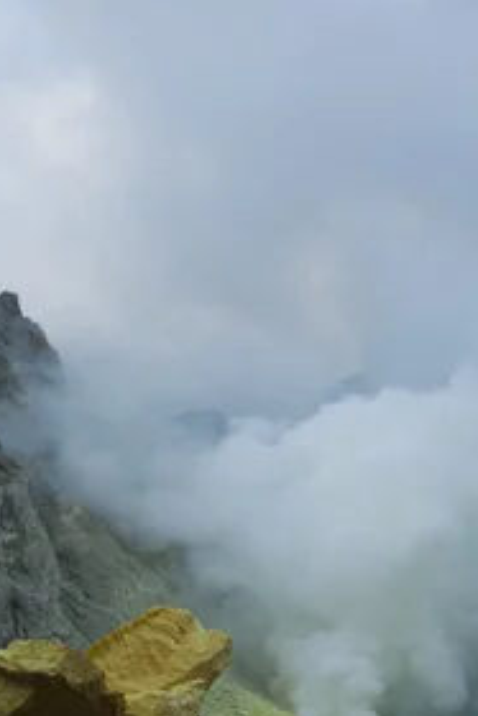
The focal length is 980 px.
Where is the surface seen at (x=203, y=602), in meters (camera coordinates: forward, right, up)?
(17.49, -0.65, -4.45)

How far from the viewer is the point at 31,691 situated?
7.25 feet

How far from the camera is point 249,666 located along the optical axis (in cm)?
1681

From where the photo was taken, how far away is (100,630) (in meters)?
12.3

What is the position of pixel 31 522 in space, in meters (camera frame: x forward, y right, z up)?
(12.22, -2.58, -2.07)

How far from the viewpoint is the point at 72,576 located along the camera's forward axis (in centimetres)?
1351

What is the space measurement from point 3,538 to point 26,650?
30.7ft

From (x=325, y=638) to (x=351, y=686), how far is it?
1.44 meters

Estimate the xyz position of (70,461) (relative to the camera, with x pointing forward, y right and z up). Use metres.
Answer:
(16.51, -2.82, -1.77)

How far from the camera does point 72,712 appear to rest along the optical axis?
224 cm

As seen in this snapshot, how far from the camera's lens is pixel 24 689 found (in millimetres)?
2214

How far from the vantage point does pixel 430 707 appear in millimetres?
17214

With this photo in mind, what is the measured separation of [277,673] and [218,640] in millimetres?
14565

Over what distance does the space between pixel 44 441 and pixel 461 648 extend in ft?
30.0

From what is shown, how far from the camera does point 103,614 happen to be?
1277cm

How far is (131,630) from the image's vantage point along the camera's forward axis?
2.86 m
